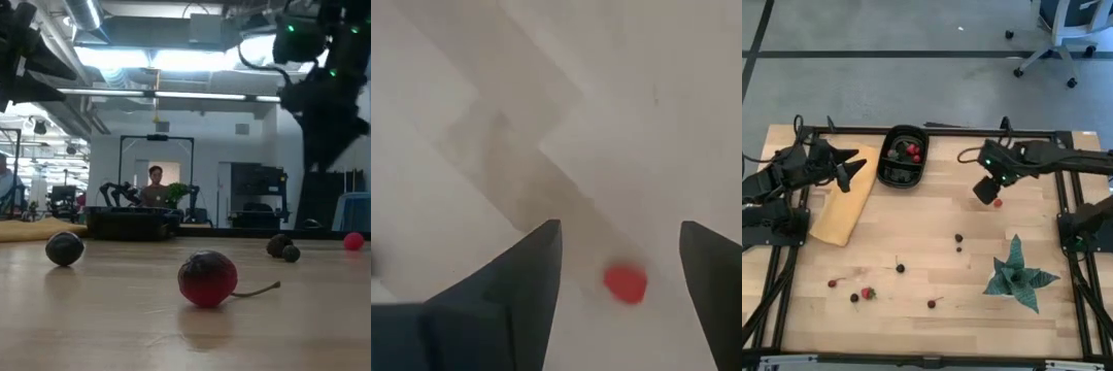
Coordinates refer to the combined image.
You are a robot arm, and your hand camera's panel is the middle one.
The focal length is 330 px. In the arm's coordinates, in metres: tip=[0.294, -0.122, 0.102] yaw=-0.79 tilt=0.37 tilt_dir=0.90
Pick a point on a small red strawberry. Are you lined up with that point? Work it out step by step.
Small red strawberry: pixel (625, 282)
Spot straight below the gripper: (617, 215)
Gap right in the picture ≈ 0.004 m
Gap up in the picture ≈ -0.044 m
Picture right, in the arm's axes = (cos(yaw), sin(yaw)) = (cos(-0.79), sin(-0.79)) = (0.704, -0.710)
Picture up, in the arm's axes = (-sin(yaw), cos(yaw)) = (0.710, 0.704)
Move = gap right · picture right + gap up · picture up = 0.004 · (0.704, -0.710) + (-0.044) · (0.710, 0.704) = (-0.028, -0.034) m
Target = tip + move = (0.294, -0.122) + (-0.028, -0.034) = (0.266, -0.156) m
Length of the move = √((-0.028)² + (-0.034)²) = 0.044 m
Lined up (within 0.02 m)? 0.044 ≥ 0.02, so no
